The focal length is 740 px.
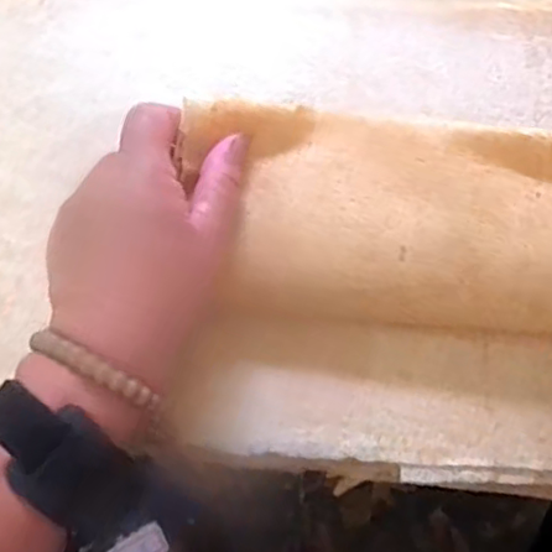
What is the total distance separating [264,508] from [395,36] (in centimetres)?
58.6

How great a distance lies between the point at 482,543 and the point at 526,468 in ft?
1.753

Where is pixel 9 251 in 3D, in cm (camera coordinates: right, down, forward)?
(-14.6, -1.5, 41.5)

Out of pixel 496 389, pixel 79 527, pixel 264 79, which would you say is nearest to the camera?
pixel 79 527

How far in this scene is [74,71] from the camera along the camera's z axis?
444mm

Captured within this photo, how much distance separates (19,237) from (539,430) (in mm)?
289

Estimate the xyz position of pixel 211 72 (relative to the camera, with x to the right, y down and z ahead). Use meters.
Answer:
(-0.039, -0.123, 0.435)

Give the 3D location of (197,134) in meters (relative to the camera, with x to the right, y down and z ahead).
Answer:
(-0.040, -0.072, 0.370)

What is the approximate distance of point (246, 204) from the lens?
1.223ft

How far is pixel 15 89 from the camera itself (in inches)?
17.58

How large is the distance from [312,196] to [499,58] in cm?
15.3

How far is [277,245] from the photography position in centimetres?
36.5

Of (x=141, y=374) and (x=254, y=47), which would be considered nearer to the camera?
(x=141, y=374)

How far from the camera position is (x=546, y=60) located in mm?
416

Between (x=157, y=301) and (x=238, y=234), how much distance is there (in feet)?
0.177

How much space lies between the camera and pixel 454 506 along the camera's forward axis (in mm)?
854

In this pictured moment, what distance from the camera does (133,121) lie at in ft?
1.149

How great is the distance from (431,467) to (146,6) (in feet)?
1.043

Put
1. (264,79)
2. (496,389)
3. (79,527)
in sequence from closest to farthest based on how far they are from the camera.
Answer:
(79,527)
(496,389)
(264,79)

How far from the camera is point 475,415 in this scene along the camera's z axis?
36.7cm

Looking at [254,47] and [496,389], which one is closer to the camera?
[496,389]

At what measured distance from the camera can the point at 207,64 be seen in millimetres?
437
